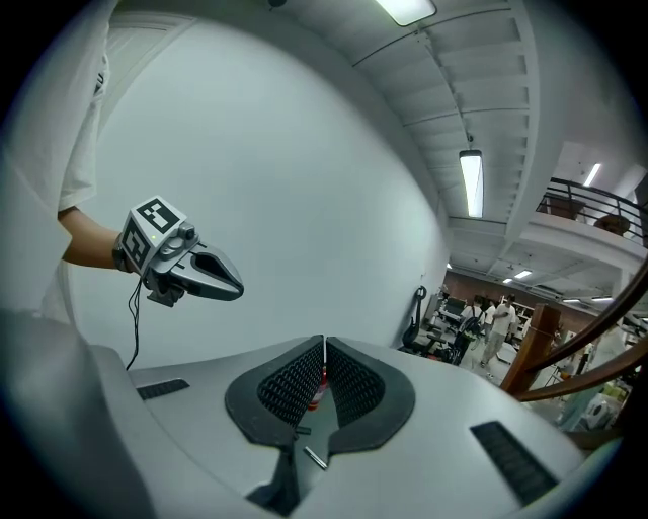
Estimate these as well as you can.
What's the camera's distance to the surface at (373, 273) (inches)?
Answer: Roughly 46 in from the viewpoint.
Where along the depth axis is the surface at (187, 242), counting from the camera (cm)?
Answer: It's about 19 cm away.
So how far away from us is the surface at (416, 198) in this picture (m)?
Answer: Approximately 1.41 m.
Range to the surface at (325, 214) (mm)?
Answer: About 794 mm.
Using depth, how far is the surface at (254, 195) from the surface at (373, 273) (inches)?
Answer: I get 38 in.
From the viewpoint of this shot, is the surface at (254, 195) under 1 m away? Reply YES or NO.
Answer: YES
